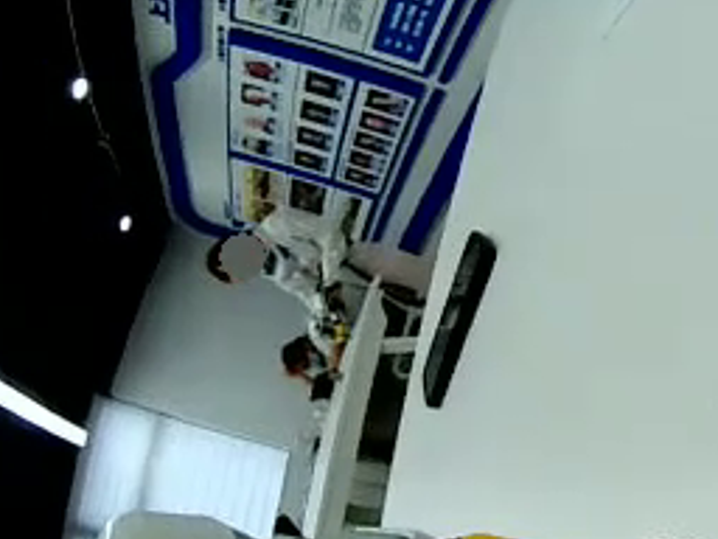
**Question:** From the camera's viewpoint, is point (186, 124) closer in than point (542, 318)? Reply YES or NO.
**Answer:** NO.

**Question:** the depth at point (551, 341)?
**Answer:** 11.7 in.

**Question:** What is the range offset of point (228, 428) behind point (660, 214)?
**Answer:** 148.0 in.

